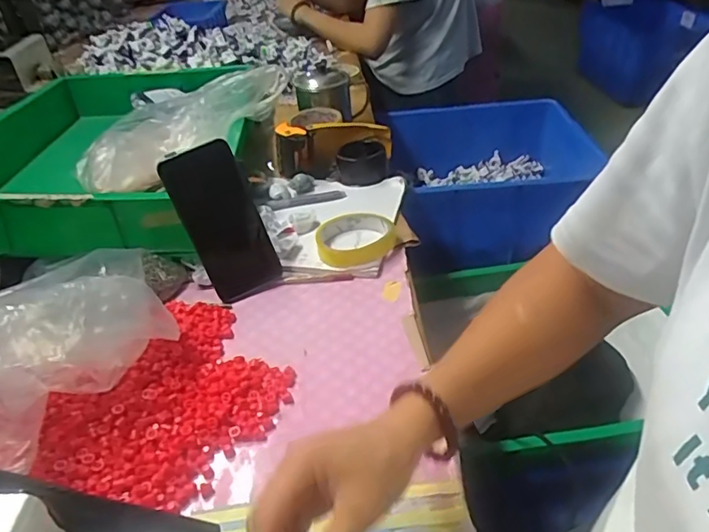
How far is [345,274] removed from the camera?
624mm

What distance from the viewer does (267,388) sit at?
1.611 ft

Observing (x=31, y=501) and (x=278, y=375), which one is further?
(x=278, y=375)

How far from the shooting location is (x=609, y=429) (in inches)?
27.17

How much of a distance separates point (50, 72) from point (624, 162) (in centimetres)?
146.4

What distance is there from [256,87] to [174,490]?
0.60 metres

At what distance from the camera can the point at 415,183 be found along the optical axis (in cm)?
150.6

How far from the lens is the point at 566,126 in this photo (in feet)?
4.79

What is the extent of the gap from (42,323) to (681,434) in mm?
493

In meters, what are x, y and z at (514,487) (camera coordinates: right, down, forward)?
(0.220, 0.305, 0.747)

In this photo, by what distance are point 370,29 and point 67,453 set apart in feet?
4.35

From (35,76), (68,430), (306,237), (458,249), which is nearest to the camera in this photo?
(68,430)

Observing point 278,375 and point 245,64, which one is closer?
point 278,375

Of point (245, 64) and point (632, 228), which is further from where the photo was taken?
point (245, 64)

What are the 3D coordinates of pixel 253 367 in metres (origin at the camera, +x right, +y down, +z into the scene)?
(-0.095, 0.095, 0.510)

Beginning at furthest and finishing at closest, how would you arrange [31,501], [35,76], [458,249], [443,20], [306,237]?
[443,20], [35,76], [458,249], [306,237], [31,501]

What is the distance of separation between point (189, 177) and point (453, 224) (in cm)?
63.8

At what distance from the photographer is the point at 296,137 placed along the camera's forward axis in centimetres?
80.5

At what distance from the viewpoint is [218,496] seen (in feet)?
1.39

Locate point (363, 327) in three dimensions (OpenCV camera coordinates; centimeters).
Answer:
(0.9, 6.3, 55.7)

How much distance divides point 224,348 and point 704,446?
0.44m

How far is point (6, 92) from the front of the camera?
4.323 ft

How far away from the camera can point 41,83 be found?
135.0 cm
